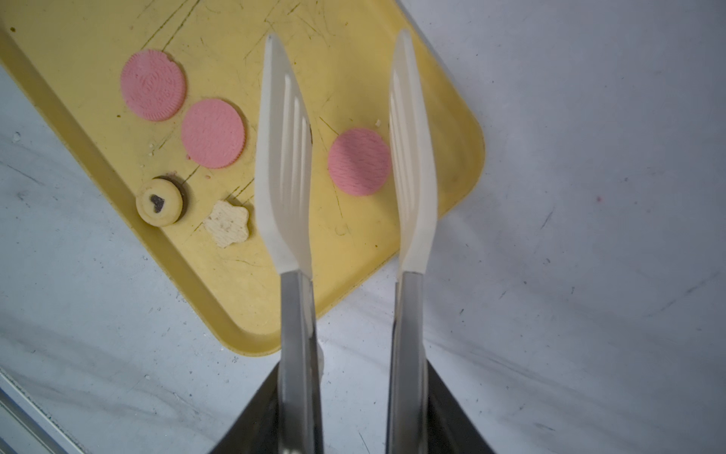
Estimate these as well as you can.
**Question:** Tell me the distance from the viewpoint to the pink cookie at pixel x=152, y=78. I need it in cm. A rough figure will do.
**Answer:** Looking through the camera, the pink cookie at pixel x=152, y=78 is about 17 centimeters away.

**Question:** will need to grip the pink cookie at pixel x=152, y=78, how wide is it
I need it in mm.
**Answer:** The pink cookie at pixel x=152, y=78 measures 45 millimeters across.

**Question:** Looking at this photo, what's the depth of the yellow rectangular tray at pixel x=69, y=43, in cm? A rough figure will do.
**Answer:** The camera sees the yellow rectangular tray at pixel x=69, y=43 at a depth of 17 centimeters.

